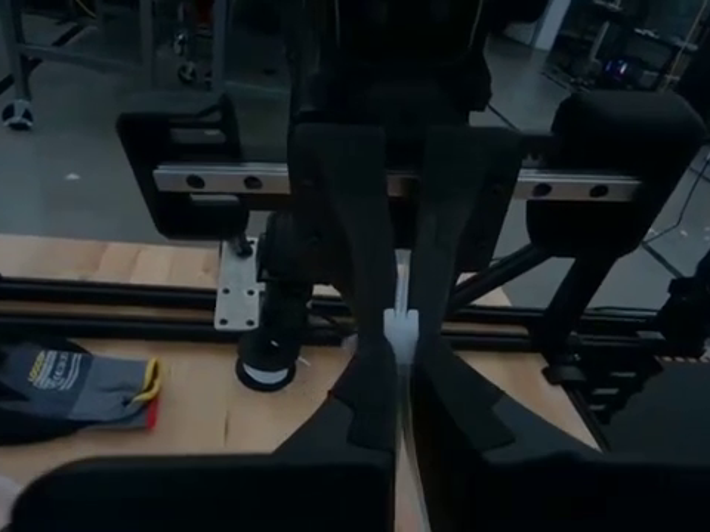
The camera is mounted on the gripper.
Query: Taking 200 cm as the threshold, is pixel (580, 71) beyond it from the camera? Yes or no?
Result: yes
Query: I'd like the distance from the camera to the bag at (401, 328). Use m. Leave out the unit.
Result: 0.109
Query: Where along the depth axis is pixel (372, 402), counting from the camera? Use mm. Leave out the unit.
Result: 71
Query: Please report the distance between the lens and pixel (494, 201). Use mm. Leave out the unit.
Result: 153
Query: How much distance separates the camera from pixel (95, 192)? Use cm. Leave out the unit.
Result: 203.7
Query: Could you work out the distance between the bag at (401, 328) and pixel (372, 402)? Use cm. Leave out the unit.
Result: 3.9
